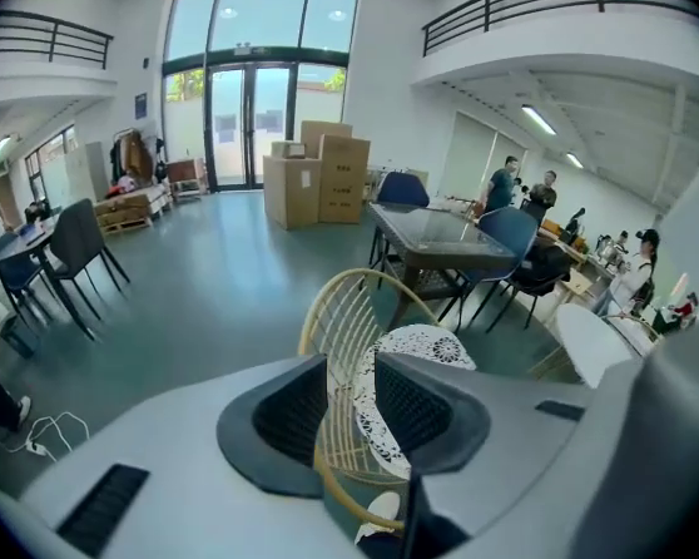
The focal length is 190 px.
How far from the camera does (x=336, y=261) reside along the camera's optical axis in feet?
5.74

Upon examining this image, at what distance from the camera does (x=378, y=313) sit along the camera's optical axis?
1277 millimetres

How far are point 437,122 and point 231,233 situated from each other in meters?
4.41

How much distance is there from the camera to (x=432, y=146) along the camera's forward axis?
337.8cm

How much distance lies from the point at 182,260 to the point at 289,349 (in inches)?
59.55

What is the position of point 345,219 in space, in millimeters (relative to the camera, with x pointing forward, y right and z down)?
(2566, -60, -832)

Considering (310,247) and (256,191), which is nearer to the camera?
(310,247)

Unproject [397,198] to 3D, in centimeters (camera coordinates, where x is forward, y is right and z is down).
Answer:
(144.3, 39.6, -65.7)

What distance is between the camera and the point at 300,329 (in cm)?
113.0

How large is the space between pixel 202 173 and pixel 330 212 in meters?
2.78

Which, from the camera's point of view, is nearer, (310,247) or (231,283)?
(231,283)

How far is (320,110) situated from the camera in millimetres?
2740

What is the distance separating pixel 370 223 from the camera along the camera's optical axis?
2591 mm

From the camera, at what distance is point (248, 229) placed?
2079 millimetres

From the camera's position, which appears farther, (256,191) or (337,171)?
(256,191)

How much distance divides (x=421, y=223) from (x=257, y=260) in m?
1.43

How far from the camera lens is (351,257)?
1.83 metres
